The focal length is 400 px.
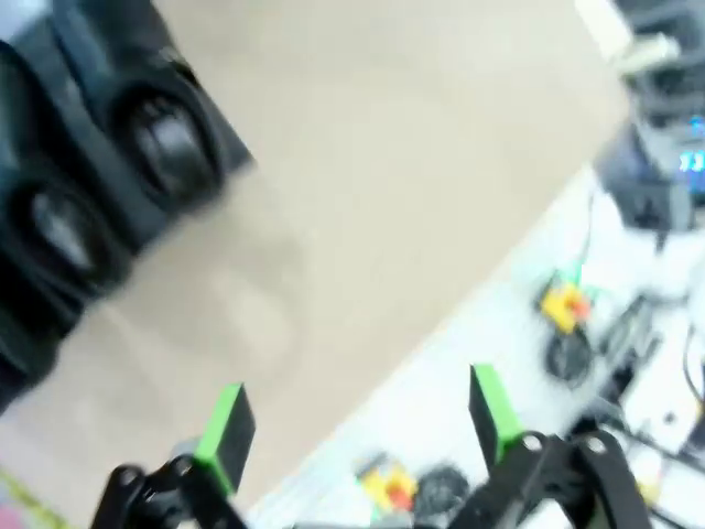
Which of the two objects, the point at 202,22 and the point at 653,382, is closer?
the point at 202,22

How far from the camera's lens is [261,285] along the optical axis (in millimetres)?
439

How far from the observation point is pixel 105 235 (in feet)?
0.848

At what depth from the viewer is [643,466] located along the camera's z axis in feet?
3.003

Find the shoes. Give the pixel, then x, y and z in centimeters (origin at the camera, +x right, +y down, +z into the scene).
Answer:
(122, 165), at (-20.2, -9.2, 30.1)

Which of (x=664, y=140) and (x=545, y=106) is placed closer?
(x=545, y=106)

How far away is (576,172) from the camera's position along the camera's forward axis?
586mm

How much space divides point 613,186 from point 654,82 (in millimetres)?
801

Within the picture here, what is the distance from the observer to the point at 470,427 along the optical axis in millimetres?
755

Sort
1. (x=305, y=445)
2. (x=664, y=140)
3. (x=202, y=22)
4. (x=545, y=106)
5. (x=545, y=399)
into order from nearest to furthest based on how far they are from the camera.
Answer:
(x=202, y=22) → (x=305, y=445) → (x=545, y=106) → (x=545, y=399) → (x=664, y=140)

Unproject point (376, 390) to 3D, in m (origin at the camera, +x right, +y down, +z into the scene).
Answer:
(0.030, 0.157, 0.509)

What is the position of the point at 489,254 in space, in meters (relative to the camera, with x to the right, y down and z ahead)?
(0.192, -0.024, 0.541)

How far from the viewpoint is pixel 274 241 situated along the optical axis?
1.435ft

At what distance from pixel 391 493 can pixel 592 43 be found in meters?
0.904

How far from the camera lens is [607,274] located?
2.330 feet

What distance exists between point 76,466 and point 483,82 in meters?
0.757

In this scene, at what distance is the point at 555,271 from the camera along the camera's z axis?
0.766 m

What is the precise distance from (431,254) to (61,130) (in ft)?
1.441
